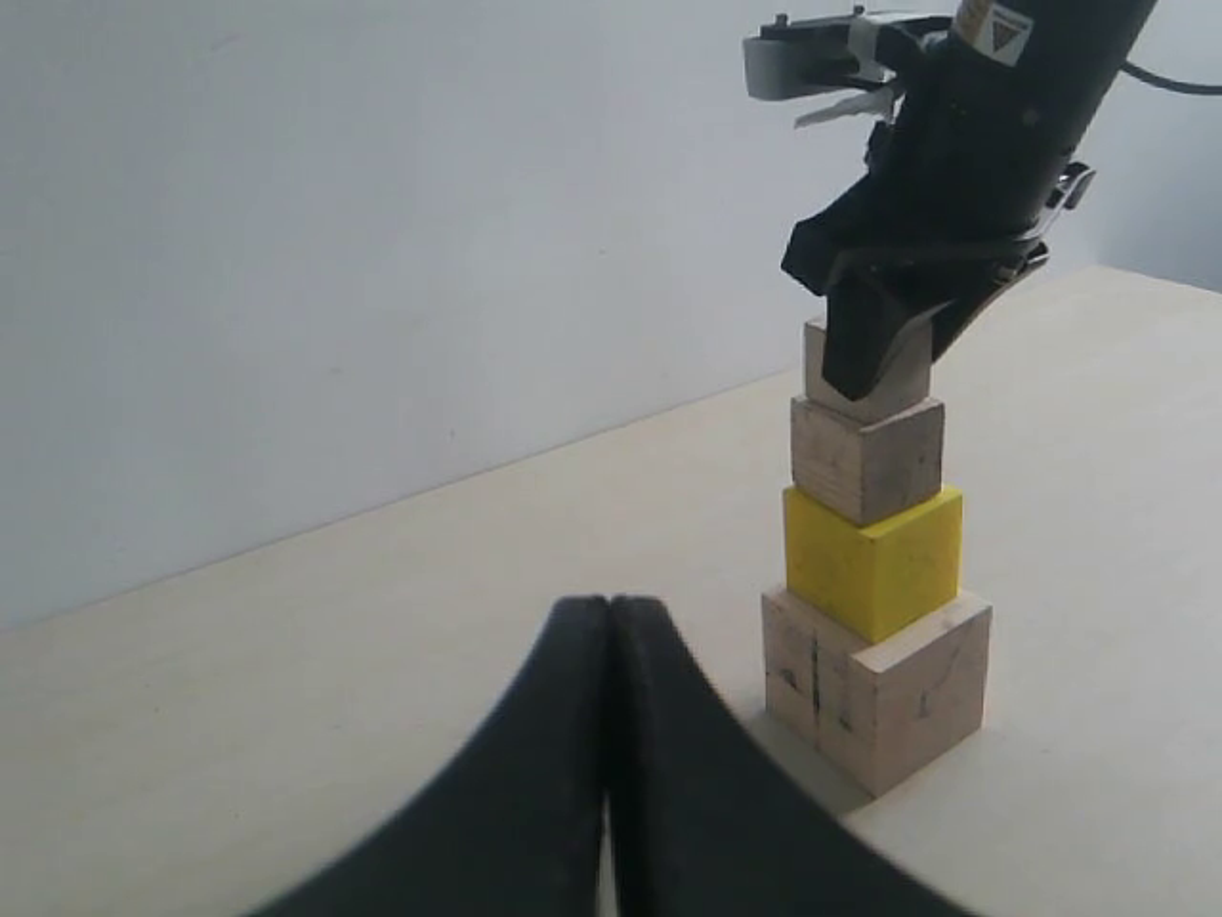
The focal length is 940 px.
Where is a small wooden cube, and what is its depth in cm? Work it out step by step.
Position in the image: (867, 472)
Endpoints: (793, 462), (940, 460)
Apparent size = sqrt((940 - 793)**2 + (462 - 460)**2) = 147 px
True size ~ 6.6 cm
Depth = focal length * true size / apparent size = 940 * 6.6 / 147 = 42.2 cm
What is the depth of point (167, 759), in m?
0.54
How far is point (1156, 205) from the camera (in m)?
1.10
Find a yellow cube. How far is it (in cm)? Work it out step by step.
Position in the image: (875, 577)
Endpoints: (787, 564), (959, 564)
Apparent size = 959 - 787 = 172 px
True size ~ 8.2 cm
Depth = focal length * true size / apparent size = 940 * 8.2 / 172 = 44.8 cm
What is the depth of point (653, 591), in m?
0.63
